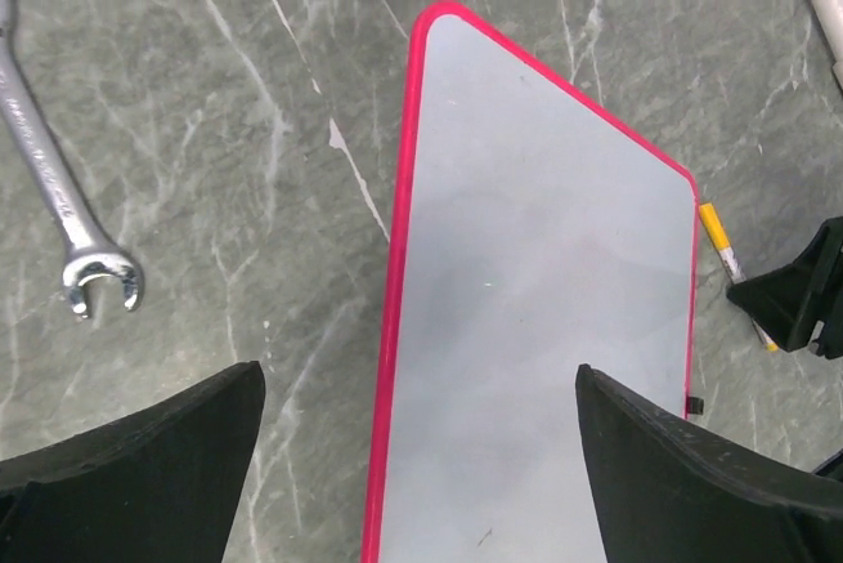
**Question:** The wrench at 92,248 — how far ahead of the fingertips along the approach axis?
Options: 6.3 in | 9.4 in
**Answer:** 6.3 in

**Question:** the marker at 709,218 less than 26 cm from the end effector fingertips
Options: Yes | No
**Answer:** No

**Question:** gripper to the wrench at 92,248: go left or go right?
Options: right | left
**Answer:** left

